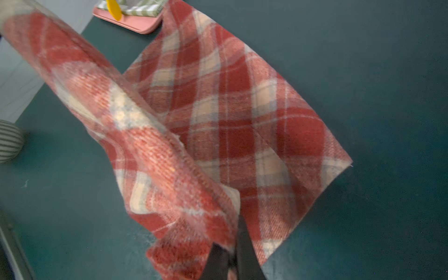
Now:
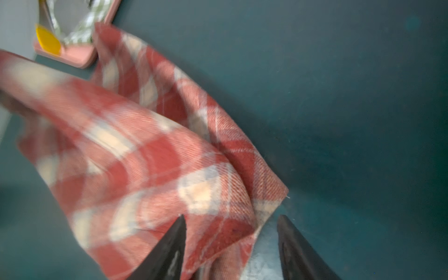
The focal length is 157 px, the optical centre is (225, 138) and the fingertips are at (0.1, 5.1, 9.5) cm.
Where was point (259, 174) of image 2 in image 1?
[329, 138]
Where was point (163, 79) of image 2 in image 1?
[230, 52]
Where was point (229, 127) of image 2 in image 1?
[298, 97]
